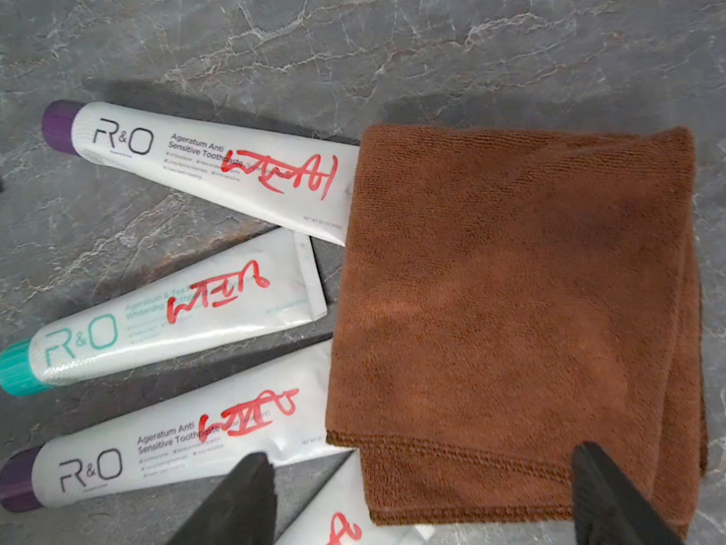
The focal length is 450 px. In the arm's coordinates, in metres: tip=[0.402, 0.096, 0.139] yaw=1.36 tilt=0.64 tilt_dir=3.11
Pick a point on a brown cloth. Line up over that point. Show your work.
Brown cloth: pixel (520, 323)
Going straight down, the gripper lands at: (452, 407)
Error right in the image ≈ 0.029 m
Error up in the image ≈ 0.033 m
Image right, in the arm's axes = (cos(yaw), sin(yaw)) = (cos(1.36), sin(1.36)) = (0.209, 0.978)
Image up, in the arm's axes = (-sin(yaw), cos(yaw)) = (-0.978, 0.209)
Move = error right × image right + error up × image up = 0.029 × (0.209, 0.978) + 0.033 × (-0.978, 0.209) = (-0.026, 0.035) m
New position = tip + move = (0.402, 0.096) + (-0.026, 0.035) = (0.376, 0.131) m
Distance to move = √((-0.026)² + 0.035²) = 0.044 m
Lined up already (within 0.02 m)? 0.044 ≥ 0.02, so no
